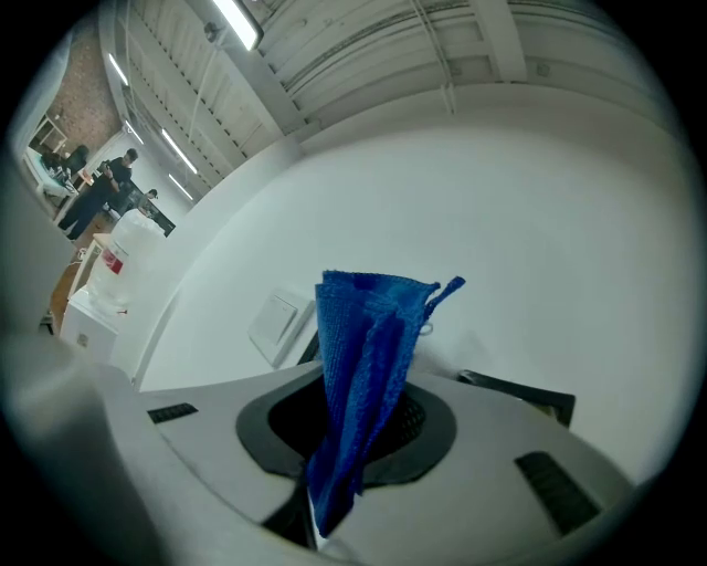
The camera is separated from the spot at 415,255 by 17.5 centimeters.
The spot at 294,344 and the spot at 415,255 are 16.7 centimeters apart.
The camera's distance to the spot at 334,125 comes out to 106.7 centimeters.
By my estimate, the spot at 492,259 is 13.1 centimeters from the camera.
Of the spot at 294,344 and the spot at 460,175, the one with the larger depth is the spot at 460,175.
